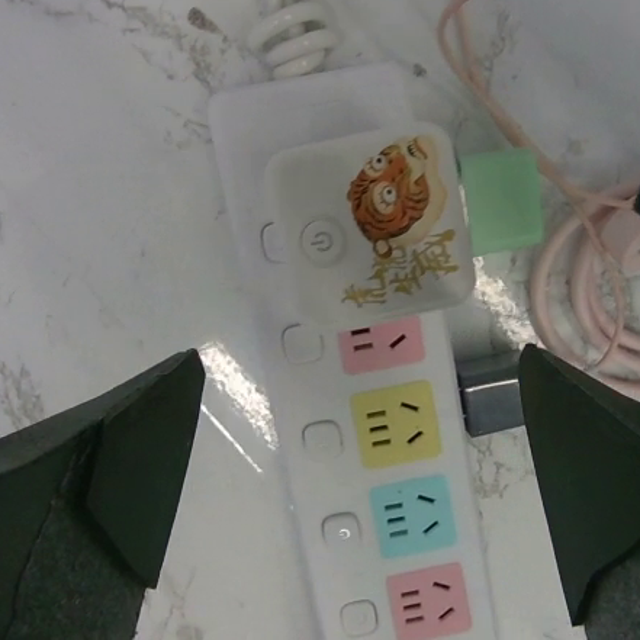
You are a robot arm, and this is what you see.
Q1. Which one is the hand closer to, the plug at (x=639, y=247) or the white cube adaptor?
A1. white cube adaptor

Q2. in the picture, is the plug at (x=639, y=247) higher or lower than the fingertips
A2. higher

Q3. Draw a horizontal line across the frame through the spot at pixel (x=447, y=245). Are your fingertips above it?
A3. no

